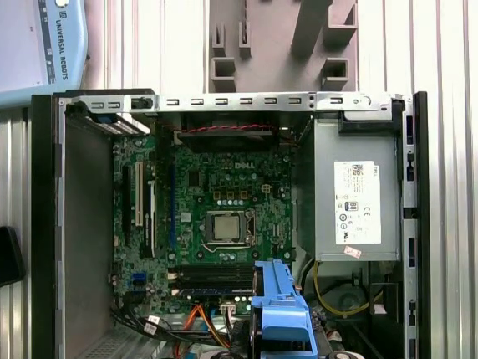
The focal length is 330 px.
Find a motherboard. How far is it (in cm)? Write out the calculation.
Position in the image: (197, 217)
Opposite edges: (113, 221), (291, 224)
Span in the image = sqrt((291 - 113)^2 + (224 - 221)^2) = 178 px
True span ≈ 24.2 cm
Depth = focal length * true span / span in the image = 330 * 24.2 / 178 = 44.9 cm
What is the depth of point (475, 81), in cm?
46.8
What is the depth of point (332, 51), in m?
0.46
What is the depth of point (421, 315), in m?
0.29
